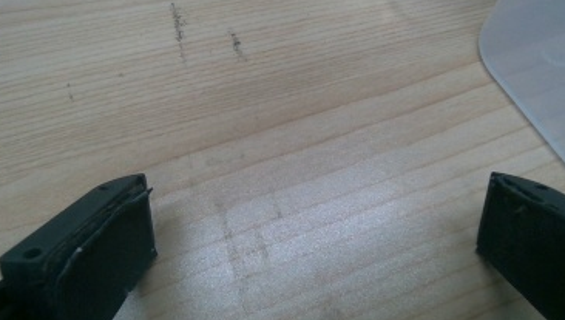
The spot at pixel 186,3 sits 0.145m from the camera.
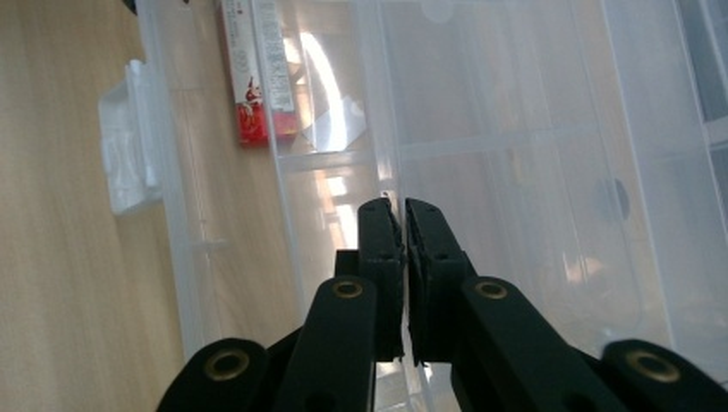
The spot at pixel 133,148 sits 0.219m from the camera.
